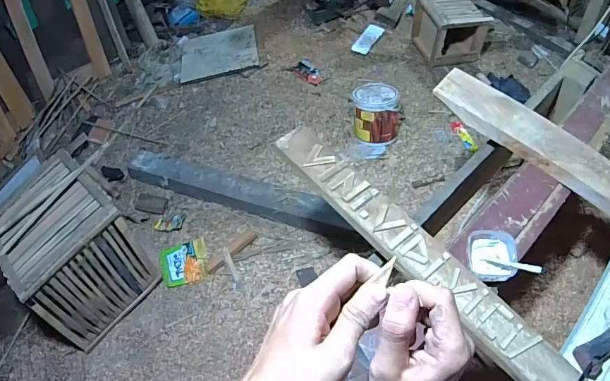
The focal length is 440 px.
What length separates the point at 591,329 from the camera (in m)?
0.658

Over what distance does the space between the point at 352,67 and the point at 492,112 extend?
1.231 metres

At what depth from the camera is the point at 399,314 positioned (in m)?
0.269

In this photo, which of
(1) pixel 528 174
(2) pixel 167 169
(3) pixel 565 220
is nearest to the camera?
(1) pixel 528 174

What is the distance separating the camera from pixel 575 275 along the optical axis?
114.4 centimetres

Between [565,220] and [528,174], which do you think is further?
[565,220]

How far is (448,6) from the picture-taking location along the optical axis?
73.07 inches

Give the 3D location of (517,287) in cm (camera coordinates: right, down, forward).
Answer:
(66.6, 30.4, 123.0)

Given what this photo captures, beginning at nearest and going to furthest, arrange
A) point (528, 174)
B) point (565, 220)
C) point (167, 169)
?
1. point (528, 174)
2. point (565, 220)
3. point (167, 169)

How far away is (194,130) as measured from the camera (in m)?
1.876

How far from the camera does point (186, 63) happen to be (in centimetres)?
210.8

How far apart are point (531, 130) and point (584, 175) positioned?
6.34 inches

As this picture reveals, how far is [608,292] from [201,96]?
5.964 ft

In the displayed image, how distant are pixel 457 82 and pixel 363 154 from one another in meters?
0.694

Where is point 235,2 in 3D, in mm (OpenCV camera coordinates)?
(-413, -1073, 2307)

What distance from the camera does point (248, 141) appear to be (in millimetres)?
1797

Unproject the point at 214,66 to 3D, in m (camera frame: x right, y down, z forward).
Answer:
(-0.451, -0.613, 2.062)

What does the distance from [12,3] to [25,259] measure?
1670mm

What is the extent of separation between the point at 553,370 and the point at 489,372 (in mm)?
464

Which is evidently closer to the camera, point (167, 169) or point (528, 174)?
point (528, 174)

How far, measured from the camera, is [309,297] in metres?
0.273

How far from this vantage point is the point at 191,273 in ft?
4.721
